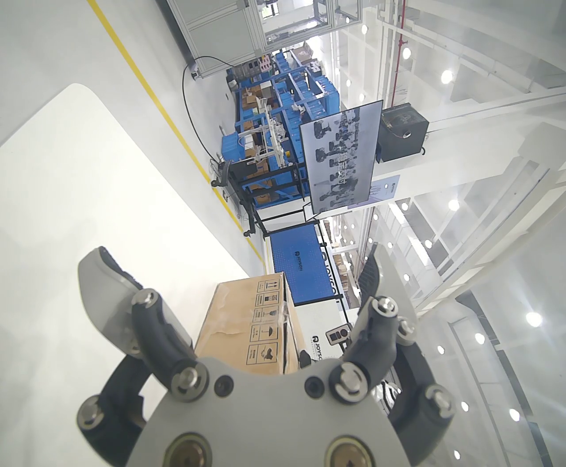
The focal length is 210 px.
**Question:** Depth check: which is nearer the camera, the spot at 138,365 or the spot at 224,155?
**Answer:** the spot at 138,365

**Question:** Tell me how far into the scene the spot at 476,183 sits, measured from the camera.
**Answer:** 390 cm

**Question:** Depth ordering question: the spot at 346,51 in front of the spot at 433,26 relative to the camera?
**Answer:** no

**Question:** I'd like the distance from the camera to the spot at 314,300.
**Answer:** 339 cm

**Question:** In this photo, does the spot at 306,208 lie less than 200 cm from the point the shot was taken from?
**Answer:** no

